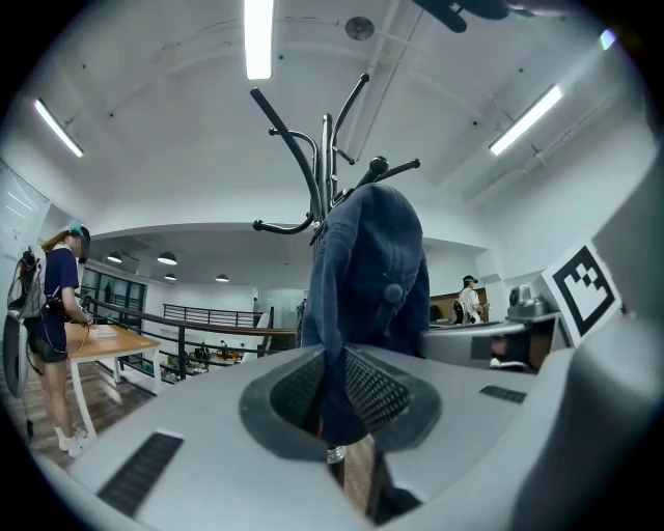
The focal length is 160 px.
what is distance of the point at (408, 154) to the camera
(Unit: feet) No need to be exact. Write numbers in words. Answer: Seven feet
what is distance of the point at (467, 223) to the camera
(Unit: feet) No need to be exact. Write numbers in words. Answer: Eight feet
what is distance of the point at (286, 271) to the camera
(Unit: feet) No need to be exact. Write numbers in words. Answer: Eighteen feet
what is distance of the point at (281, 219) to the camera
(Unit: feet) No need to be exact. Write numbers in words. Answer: Six feet
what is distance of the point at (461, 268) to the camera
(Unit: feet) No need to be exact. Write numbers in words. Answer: Ten feet
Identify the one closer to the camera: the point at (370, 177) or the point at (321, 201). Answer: The point at (370, 177)
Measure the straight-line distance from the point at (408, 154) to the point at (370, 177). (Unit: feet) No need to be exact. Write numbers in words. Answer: Nine feet
